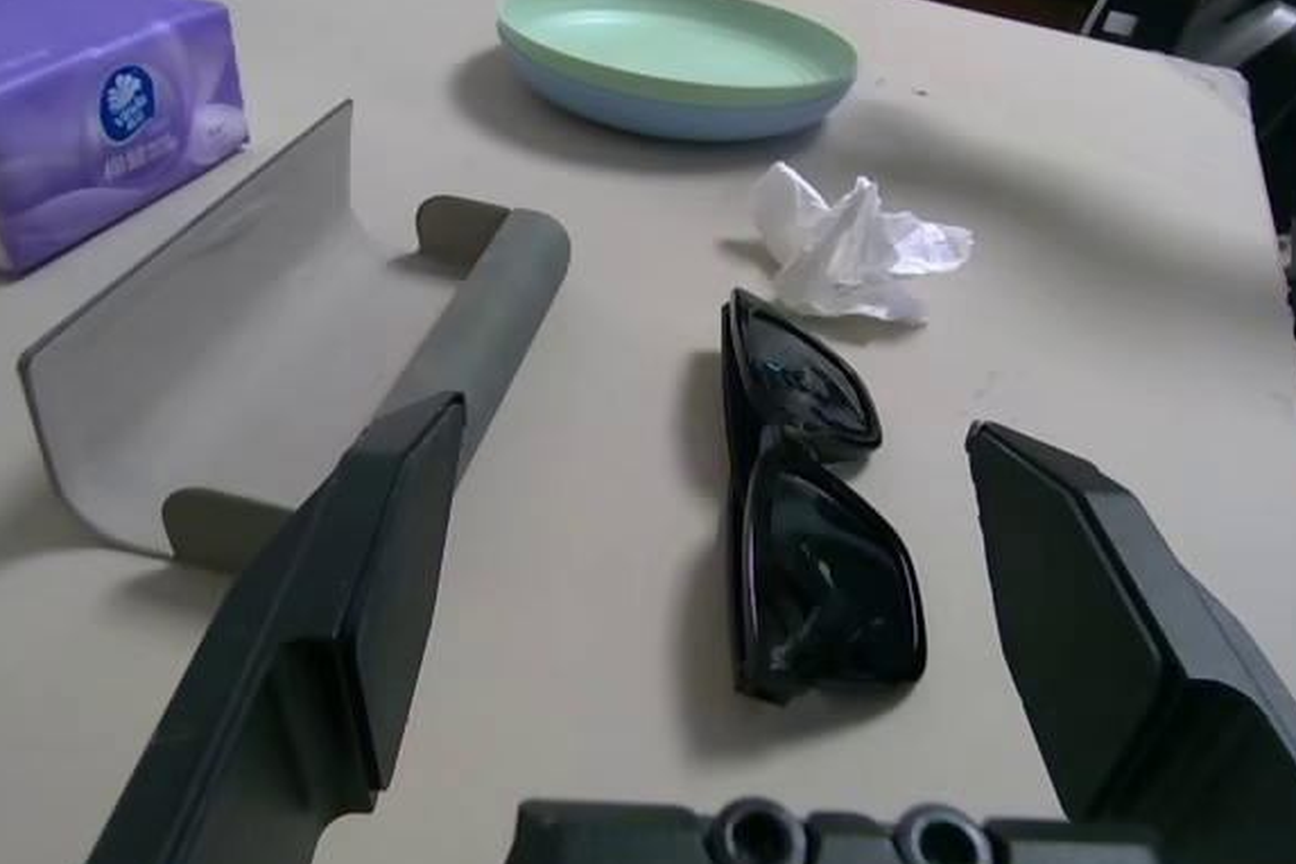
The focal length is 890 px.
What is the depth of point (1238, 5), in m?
1.28
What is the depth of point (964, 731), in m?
0.21
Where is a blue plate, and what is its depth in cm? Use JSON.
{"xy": [663, 114], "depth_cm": 41.1}
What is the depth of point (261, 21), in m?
0.49
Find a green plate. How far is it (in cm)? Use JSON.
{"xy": [677, 39], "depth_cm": 52.7}
